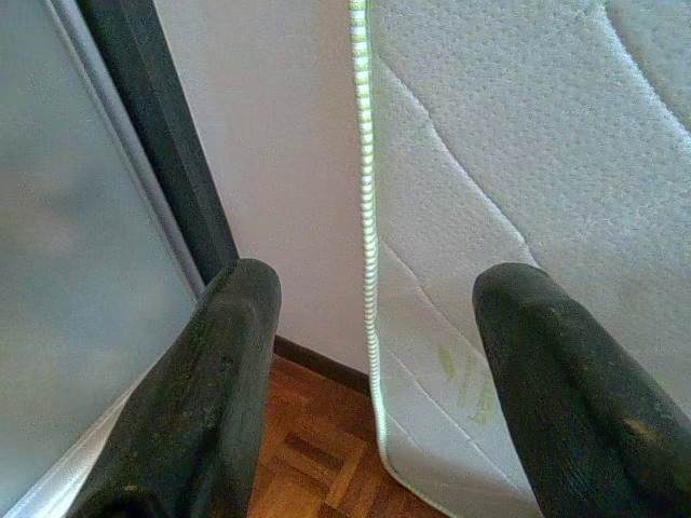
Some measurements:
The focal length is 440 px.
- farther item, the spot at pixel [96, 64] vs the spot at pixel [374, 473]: the spot at pixel [374, 473]
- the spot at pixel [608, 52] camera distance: 186 mm
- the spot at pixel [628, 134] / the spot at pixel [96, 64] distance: 581 mm
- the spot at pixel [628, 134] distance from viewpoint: 204 mm
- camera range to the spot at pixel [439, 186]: 280 mm
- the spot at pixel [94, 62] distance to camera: 531 mm
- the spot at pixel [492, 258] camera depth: 298 mm
